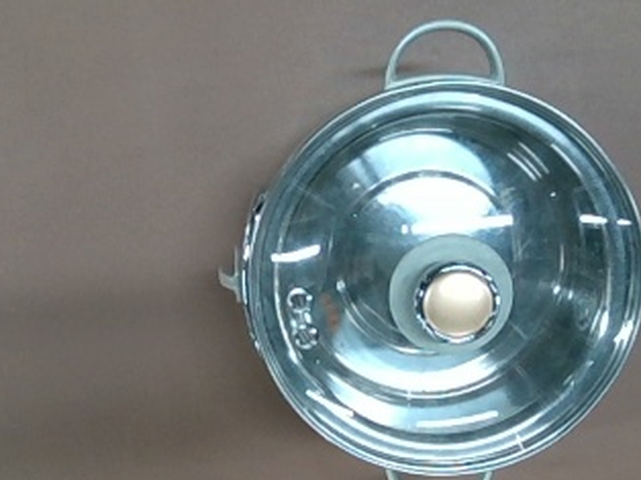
Do you know how wide the steel pot is, in mm? No need to be exact. Just the number. Answer: 241
I want to know how far the steel pot is from the camera. Give it in mm. No need to be exact. Just the number. Answer: 429
